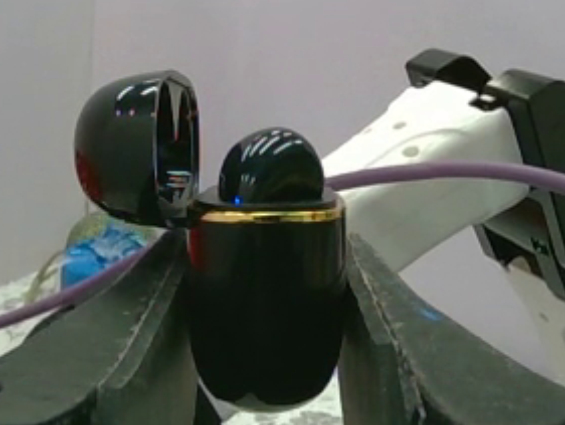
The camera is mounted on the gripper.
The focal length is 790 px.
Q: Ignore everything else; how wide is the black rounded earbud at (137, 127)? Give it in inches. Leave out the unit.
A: 0.7
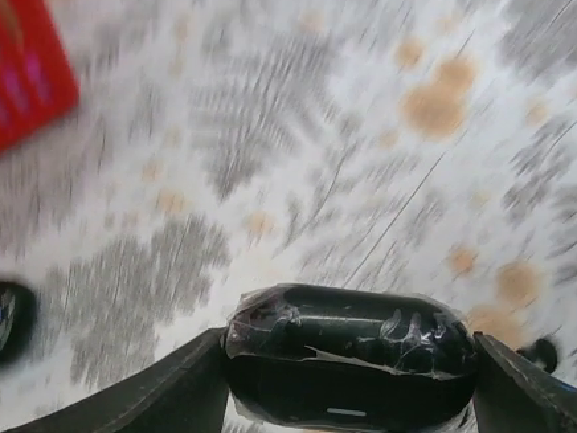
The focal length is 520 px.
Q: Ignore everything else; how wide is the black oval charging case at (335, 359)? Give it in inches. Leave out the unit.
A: 1.4
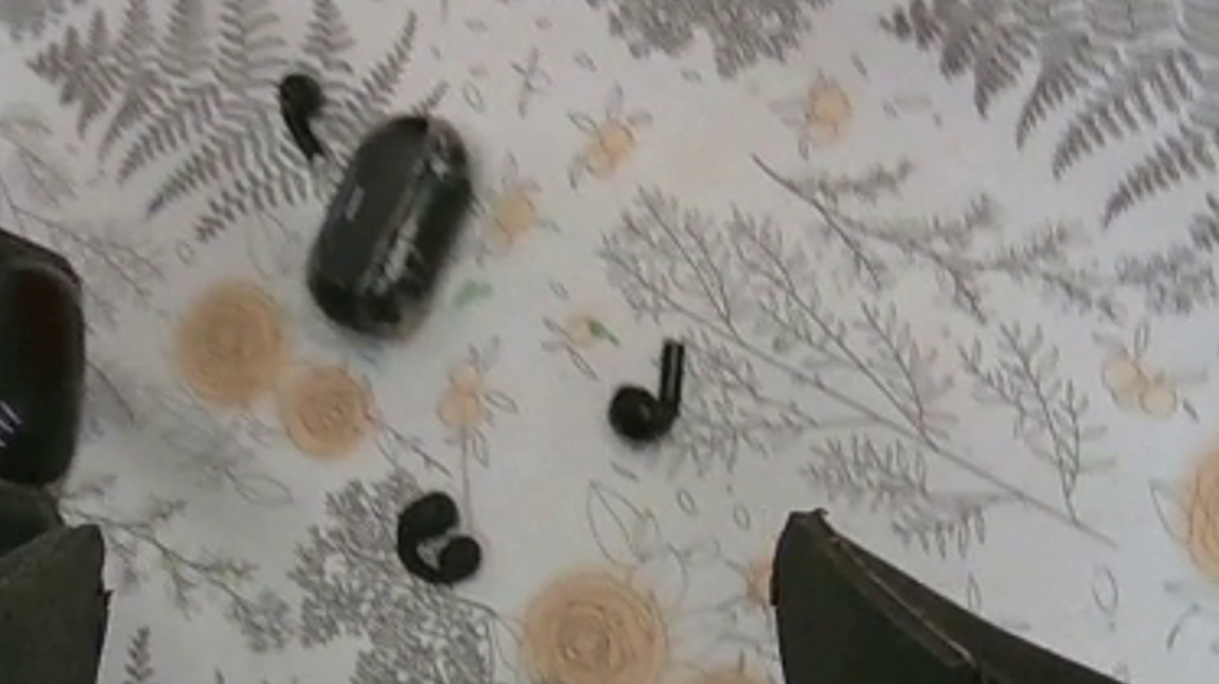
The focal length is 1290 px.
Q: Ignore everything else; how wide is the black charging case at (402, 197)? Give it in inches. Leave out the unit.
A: 1.5
